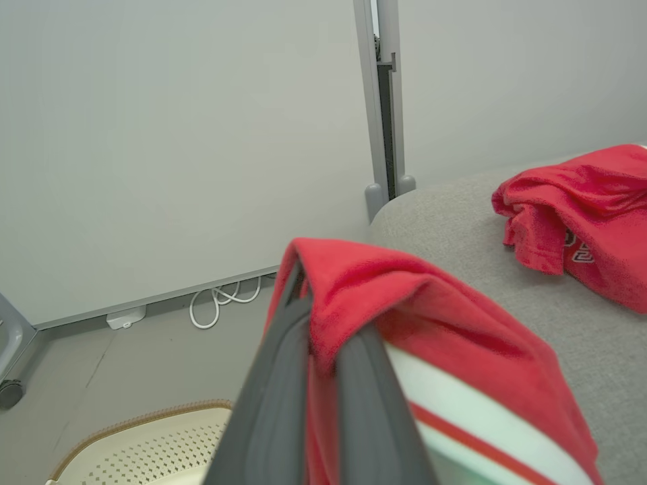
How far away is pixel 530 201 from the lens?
25.7 cm

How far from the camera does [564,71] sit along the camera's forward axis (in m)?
0.651

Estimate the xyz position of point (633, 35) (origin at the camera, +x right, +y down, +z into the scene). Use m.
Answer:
(0.625, -0.419, 0.618)

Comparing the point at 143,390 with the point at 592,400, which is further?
the point at 143,390

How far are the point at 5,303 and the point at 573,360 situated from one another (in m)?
1.105

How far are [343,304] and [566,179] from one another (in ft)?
0.874

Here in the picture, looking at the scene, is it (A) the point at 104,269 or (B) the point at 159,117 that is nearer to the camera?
(B) the point at 159,117

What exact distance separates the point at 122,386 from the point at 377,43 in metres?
0.893

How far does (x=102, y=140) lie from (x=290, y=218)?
15.79 inches

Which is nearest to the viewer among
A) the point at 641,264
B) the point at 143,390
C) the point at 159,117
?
the point at 641,264

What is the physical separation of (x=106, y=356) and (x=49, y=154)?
1.604 feet

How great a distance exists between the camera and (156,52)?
1.815ft

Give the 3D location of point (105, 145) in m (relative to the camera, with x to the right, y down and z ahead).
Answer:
(-0.419, -0.187, 0.622)

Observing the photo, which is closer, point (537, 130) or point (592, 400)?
point (592, 400)

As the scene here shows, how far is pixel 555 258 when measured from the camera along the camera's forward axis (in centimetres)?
25.8

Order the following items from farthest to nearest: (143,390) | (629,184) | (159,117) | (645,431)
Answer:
(143,390), (159,117), (629,184), (645,431)

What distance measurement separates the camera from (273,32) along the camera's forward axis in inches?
22.22

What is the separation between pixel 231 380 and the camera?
0.685 m

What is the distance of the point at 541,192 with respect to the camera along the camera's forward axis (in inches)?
10.04

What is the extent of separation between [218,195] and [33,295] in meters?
0.537

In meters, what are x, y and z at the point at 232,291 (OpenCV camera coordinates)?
(-0.252, 0.135, 0.911)

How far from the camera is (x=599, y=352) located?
0.720 feet

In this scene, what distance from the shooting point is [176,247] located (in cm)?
76.8
